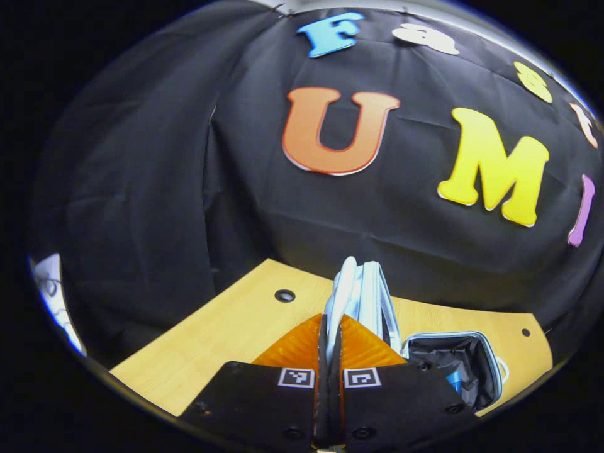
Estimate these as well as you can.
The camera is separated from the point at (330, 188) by 50.3 cm.
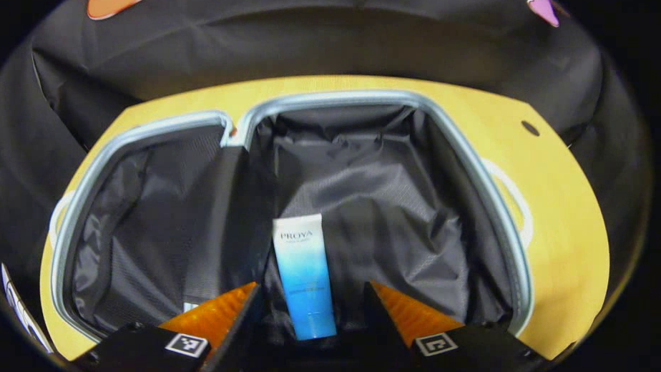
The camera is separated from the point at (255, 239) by 17.9 cm.
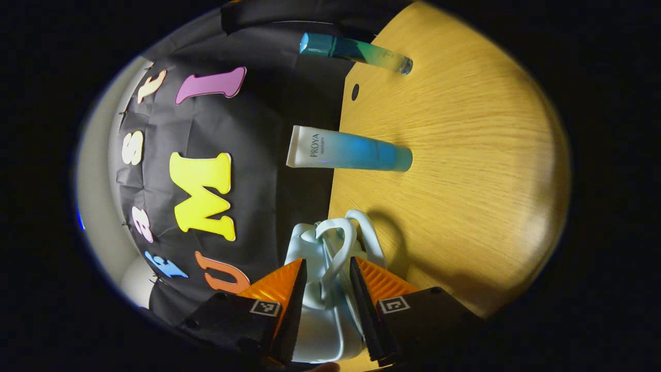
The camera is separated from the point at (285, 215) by 50.7 cm.
